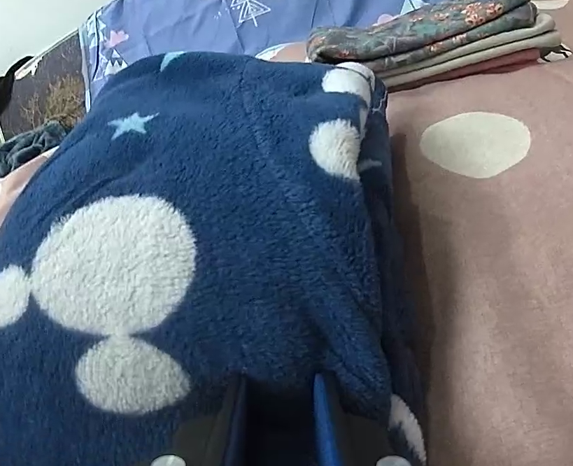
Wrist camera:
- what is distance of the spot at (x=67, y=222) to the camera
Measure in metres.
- 0.175 metres
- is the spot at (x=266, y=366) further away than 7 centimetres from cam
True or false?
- true
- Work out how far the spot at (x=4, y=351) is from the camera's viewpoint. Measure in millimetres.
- 138 millimetres
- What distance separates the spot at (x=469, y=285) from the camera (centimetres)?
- 15.7 centimetres
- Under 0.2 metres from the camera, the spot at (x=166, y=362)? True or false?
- true
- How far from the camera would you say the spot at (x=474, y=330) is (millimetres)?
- 140 millimetres
